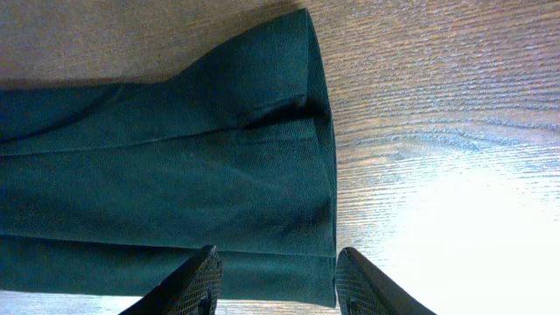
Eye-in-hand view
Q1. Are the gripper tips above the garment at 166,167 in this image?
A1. No.

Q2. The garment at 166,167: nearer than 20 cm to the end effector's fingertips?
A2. Yes.

